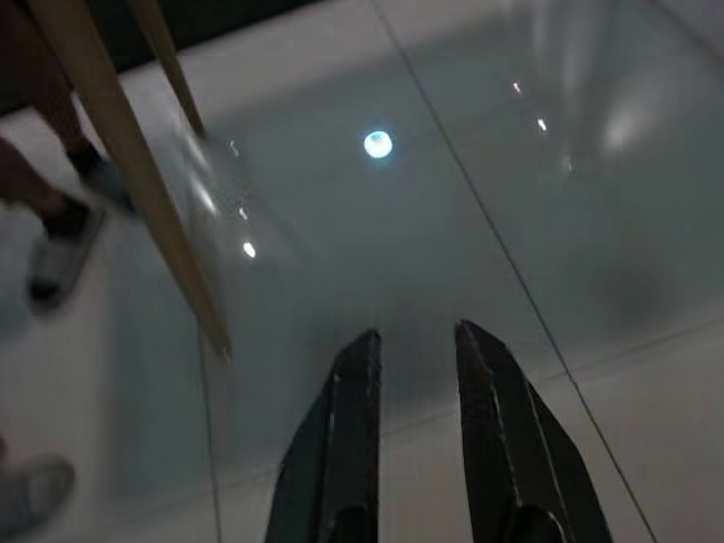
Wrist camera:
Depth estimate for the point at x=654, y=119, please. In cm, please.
97.3 cm

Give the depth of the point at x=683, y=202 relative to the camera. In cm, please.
87.4 cm

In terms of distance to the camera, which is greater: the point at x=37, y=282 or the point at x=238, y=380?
The point at x=37, y=282

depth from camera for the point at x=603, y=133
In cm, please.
98.5 cm

